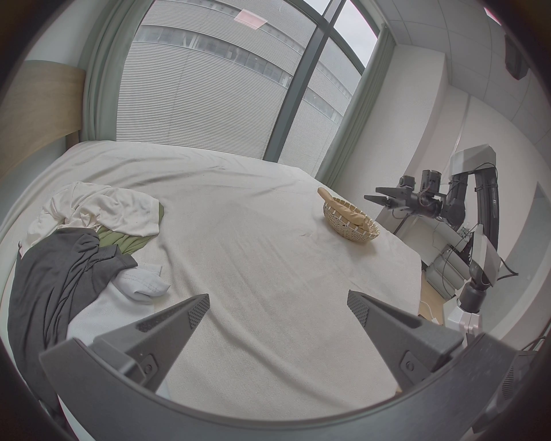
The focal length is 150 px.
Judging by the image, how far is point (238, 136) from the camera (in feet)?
3.86

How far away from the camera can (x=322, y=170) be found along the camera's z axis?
1.76 meters

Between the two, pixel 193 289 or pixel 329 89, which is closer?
pixel 193 289

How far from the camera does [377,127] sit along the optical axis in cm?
148.7

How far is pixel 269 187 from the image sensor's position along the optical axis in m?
0.70

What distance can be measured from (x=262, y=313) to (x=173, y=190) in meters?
0.43

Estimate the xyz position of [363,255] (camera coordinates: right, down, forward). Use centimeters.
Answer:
(32.9, 12.7, 49.2)

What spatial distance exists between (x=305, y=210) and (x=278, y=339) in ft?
1.68

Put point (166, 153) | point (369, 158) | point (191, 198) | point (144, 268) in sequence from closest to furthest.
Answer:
1. point (144, 268)
2. point (191, 198)
3. point (166, 153)
4. point (369, 158)

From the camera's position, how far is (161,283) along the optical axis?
7.09 inches

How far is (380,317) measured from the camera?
0.05m

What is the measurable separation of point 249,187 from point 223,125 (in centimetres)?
82.7

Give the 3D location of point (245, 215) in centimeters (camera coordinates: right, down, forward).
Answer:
(-8.7, -1.6, 44.0)

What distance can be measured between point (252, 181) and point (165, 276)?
0.57m

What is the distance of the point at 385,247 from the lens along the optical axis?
643 mm

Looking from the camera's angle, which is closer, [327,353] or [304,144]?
[327,353]

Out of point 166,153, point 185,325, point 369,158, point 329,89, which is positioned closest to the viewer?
point 185,325

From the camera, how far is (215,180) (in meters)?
0.56

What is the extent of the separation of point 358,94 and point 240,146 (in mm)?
1546

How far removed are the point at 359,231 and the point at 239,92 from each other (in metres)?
1.30

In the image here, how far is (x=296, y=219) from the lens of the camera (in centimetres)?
53.3

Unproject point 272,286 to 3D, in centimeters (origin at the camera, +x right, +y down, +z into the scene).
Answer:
(-0.5, 12.9, 27.5)

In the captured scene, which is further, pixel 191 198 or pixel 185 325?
pixel 191 198
